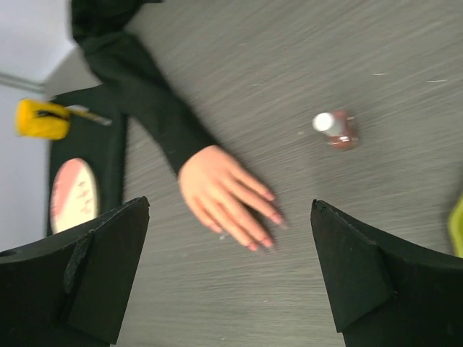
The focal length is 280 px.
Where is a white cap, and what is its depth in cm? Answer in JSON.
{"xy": [323, 121], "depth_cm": 23.6}
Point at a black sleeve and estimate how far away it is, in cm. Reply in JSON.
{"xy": [118, 59], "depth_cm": 47.1}
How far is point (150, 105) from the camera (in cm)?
40.5
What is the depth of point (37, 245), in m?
0.083
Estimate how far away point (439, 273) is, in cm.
5.8
